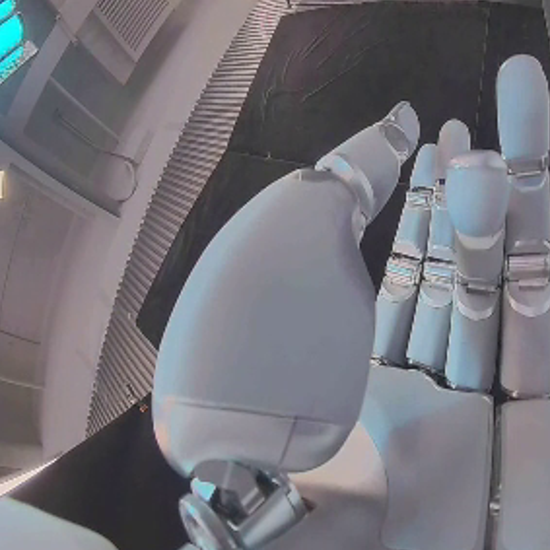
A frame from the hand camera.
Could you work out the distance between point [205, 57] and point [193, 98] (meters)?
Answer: The 3D distance between point [205, 57] and point [193, 98] comes to 0.302 meters.
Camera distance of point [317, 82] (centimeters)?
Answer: Seen from the camera, point [317, 82] lies at a depth of 94.6 centimeters.
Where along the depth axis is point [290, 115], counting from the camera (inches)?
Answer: Point [290, 115] has a depth from the camera of 39.3 inches.
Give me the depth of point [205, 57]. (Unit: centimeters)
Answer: The camera is separated from point [205, 57] by 159.9 centimeters.
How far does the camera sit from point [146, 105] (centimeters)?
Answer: The distance between the lens and point [146, 105] is 180.1 centimeters.
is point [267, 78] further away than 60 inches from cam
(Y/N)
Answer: N
